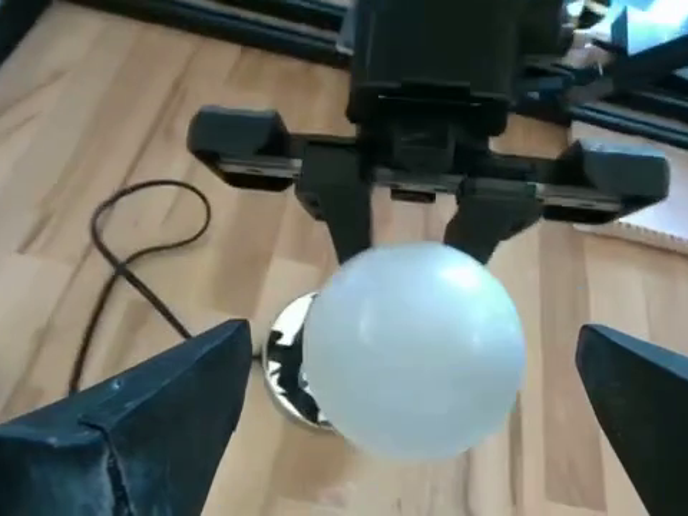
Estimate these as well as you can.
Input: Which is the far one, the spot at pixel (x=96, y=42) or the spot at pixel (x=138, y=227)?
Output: spot at pixel (x=96, y=42)
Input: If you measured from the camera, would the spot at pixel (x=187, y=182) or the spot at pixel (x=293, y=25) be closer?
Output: spot at pixel (x=187, y=182)
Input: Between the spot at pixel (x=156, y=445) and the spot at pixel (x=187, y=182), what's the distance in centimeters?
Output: 33.4
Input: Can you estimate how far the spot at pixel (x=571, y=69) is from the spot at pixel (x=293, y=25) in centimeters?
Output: 28.0
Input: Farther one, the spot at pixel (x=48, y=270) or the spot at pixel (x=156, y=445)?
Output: spot at pixel (x=48, y=270)
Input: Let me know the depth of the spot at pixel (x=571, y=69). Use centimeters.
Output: 45.0
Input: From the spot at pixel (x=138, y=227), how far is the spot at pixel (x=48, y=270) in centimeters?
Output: 6.6
